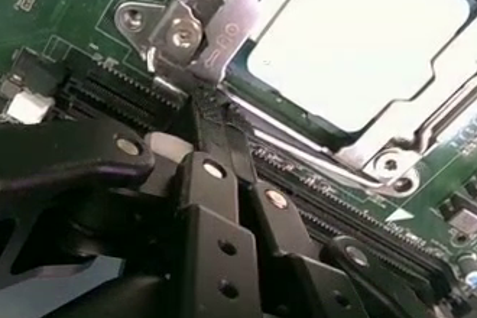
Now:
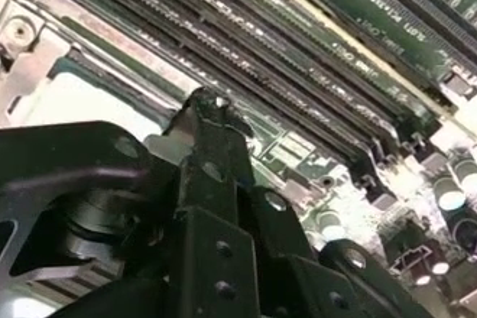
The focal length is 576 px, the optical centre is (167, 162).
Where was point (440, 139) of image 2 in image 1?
out of view
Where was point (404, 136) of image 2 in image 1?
out of view
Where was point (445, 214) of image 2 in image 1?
out of view
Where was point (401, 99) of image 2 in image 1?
out of view
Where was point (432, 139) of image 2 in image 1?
out of view
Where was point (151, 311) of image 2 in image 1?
on the gripper
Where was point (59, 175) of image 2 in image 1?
on the gripper
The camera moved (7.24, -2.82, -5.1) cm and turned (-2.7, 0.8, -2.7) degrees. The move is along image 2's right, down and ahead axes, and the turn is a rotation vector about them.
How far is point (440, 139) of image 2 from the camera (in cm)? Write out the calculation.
Match in image 1: out of view, so can't triangulate
Depth ≈ 17.2 cm
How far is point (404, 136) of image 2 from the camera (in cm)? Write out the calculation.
Match in image 1: out of view, so can't triangulate
Depth ≈ 17.5 cm
